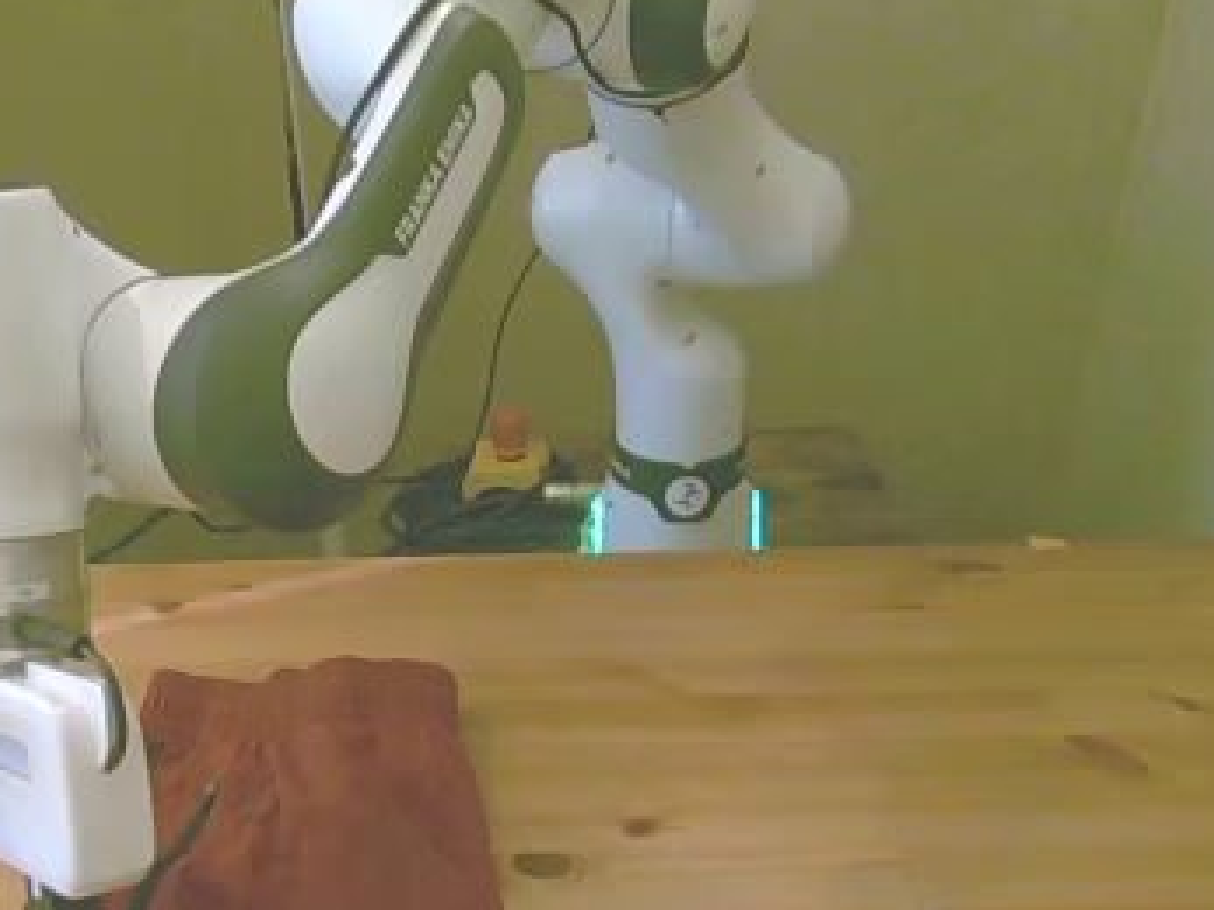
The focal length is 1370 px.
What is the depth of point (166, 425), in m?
0.52
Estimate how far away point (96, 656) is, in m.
0.48
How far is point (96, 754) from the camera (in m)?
0.49
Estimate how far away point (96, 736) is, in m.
0.49
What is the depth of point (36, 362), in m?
0.50
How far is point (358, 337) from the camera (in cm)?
51.6
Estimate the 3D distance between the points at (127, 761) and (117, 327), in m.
0.17
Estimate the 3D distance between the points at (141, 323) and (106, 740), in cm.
16.6
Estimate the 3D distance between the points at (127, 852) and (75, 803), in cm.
3.0
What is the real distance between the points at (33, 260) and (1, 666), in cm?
15.0
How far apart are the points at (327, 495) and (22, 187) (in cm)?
15.6
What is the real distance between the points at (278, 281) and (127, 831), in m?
0.21
